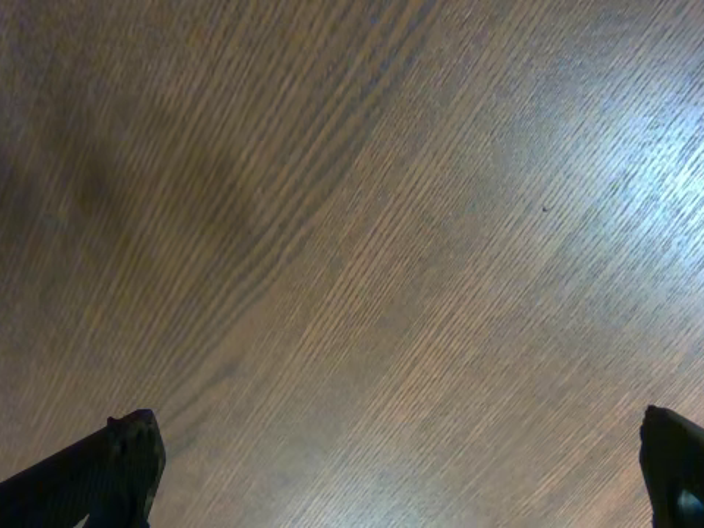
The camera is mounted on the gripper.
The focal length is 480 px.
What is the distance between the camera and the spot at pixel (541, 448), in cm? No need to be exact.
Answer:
Roughly 25 cm from the viewpoint.
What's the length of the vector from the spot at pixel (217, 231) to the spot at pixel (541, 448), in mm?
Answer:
About 202 mm apart.
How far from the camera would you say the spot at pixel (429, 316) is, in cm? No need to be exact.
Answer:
Maybe 22 cm.
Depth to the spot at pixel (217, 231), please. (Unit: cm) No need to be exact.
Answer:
It's roughly 21 cm from the lens.
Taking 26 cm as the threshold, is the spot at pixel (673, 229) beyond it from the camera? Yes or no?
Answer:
No
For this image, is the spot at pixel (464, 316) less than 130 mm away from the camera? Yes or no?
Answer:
No
